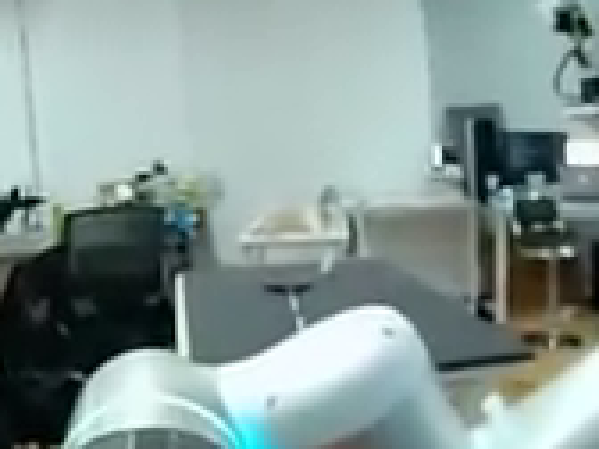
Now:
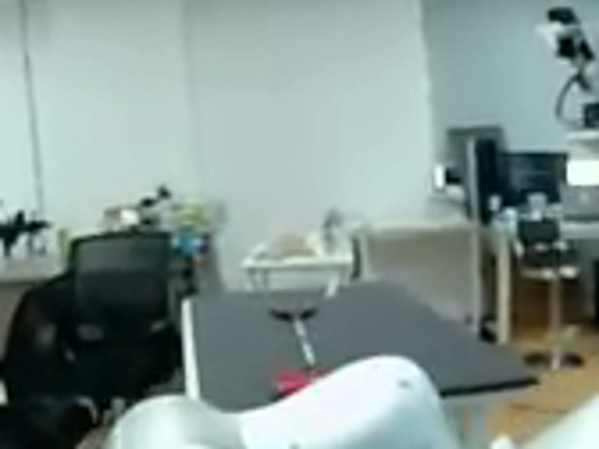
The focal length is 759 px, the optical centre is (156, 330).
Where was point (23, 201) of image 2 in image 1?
[18, 177]
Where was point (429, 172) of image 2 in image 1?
[427, 151]
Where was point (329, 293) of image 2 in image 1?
[324, 269]
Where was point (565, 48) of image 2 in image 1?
[562, 22]
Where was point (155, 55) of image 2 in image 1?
[151, 31]
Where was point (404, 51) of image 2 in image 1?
[403, 30]
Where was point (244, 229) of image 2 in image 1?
[240, 206]
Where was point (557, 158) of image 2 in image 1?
[556, 138]
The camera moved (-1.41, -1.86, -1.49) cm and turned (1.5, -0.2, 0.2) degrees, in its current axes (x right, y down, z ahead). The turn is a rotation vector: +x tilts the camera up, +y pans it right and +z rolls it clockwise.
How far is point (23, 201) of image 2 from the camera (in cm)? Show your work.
In image 1: (18, 177)
Lens distortion: small
With the camera's turn undone = (18, 177) rotated by (-1.5, 0.2, -0.2) degrees = (21, 198)
Shift in y = 198 - 201 = -3 px, too small to triangulate
Estimated depth ≈ 515.1 cm
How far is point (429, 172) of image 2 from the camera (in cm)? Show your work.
In image 1: (427, 151)
Lens distortion: too large to triangulate
Estimated depth ≈ 471.6 cm
